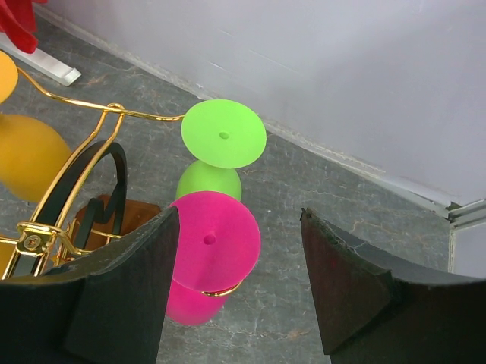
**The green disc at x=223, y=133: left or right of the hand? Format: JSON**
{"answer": "left"}

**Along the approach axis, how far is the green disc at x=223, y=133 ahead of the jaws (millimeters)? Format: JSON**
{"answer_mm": 120}

